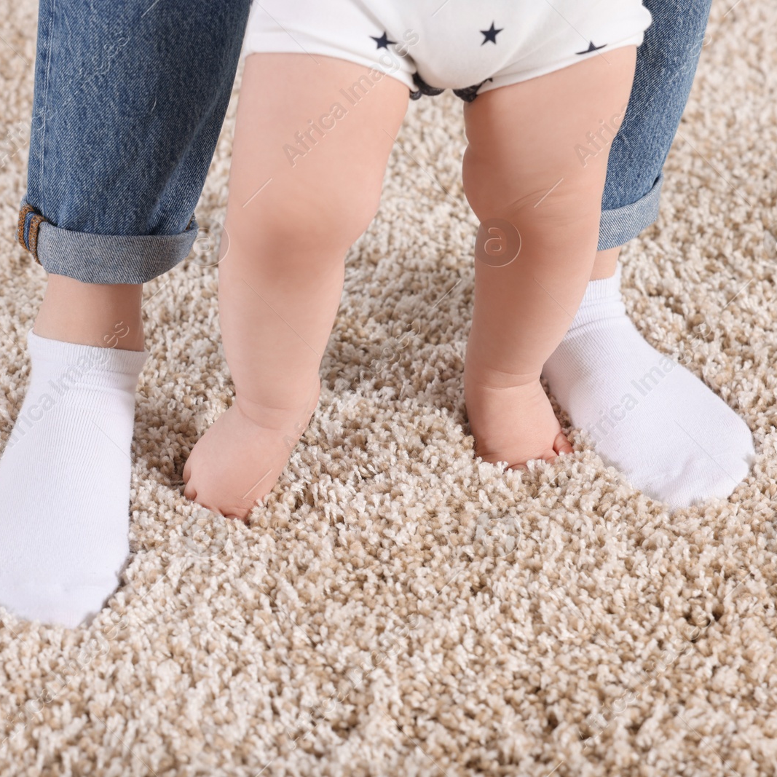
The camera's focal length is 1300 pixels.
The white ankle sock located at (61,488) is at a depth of 33.8 inches.
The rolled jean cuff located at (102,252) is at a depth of 34.2 inches.
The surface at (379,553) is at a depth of 33.7 inches.
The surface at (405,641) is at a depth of 31.4 inches.
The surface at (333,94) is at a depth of 27.4 inches.
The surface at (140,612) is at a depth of 31.9 inches.
